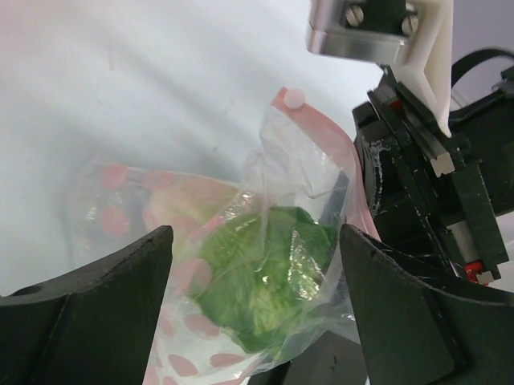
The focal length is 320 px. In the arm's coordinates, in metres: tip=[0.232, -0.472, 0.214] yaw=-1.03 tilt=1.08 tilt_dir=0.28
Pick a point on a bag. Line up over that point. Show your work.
Bag: at (275, 298)
Where the gripper would land: (177, 232)
Error right in the picture ≈ 0.037 m
Error up in the picture ≈ -0.045 m
Picture right, in the arm's axes = (cos(yaw), sin(yaw)) = (cos(-1.03), sin(-1.03)) = (0.515, -0.857)
Picture up, in the arm's axes = (-sin(yaw), cos(yaw)) = (0.857, 0.515)
Move = error right · picture right + error up · picture up = 0.037 · (0.515, -0.857) + (-0.045) · (0.857, 0.515) = (-0.020, -0.055) m
Target = tip + move = (0.232, -0.472) + (-0.020, -0.055) = (0.212, -0.527) m
Distance to move = √((-0.020)² + (-0.055)²) = 0.059 m
Lined up before the move (within 0.02 m)? 0.059 ≥ 0.02, so no
